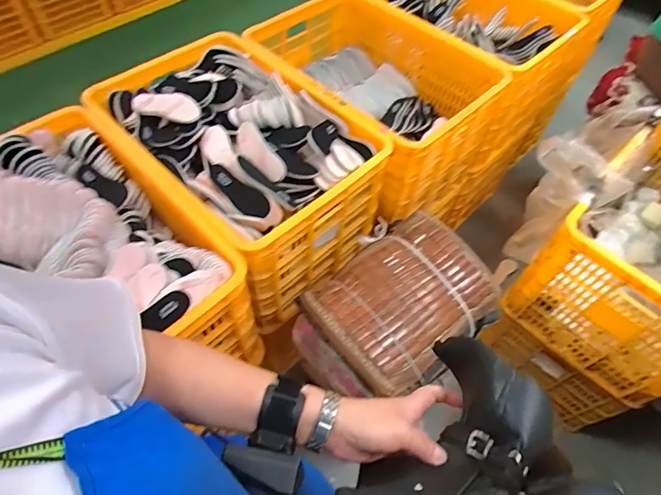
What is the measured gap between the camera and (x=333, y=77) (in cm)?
132.2

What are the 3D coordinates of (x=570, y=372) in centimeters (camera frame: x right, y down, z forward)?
(66.4, 34.6, 120.3)

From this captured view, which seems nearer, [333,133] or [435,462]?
[435,462]

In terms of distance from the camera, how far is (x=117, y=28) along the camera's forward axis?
223.7 cm

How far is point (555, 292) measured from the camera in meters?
1.070

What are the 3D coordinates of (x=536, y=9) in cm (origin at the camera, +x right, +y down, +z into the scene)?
(67.1, -77.7, 141.5)

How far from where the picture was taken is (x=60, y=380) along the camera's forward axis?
0.686 ft

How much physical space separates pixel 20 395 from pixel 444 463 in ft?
1.091

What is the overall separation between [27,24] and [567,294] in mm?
2521

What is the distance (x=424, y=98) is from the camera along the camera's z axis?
134.1 centimetres

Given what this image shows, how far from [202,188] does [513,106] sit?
3.114 ft

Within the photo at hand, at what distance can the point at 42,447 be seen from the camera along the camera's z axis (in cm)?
18.2

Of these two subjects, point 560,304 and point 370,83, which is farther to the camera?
point 370,83

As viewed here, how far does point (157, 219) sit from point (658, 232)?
141.8 cm

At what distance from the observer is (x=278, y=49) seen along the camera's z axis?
4.023ft

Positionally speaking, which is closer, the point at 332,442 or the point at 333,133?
the point at 332,442

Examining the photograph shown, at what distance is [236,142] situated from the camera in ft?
3.079

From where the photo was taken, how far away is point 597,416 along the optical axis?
3.941 feet

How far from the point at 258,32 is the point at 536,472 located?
115.9cm

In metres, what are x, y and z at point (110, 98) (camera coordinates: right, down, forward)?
(-0.500, -0.339, 0.989)

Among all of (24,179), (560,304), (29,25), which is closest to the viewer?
(24,179)

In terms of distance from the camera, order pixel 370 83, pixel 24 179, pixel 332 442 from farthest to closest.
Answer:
pixel 370 83, pixel 24 179, pixel 332 442

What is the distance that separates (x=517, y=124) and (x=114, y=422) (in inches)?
59.38
